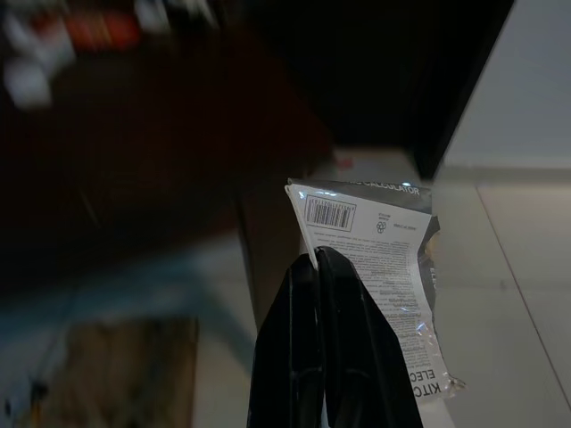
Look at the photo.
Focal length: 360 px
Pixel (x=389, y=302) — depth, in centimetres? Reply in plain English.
The camera sees pixel (x=389, y=302) at a depth of 14.2 centimetres.
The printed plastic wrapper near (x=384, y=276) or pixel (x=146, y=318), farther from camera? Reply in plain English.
Between the printed plastic wrapper near (x=384, y=276) and pixel (x=146, y=318), the object deeper in the scene is pixel (x=146, y=318).
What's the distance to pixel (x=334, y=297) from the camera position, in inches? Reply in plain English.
The camera sees pixel (x=334, y=297) at a depth of 3.2 inches.
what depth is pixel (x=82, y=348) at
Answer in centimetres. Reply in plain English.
From where the picture was taken, pixel (x=82, y=348) is about 84.3 centimetres away.
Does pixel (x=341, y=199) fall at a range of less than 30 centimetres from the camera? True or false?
true
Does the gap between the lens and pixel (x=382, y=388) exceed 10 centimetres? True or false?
false
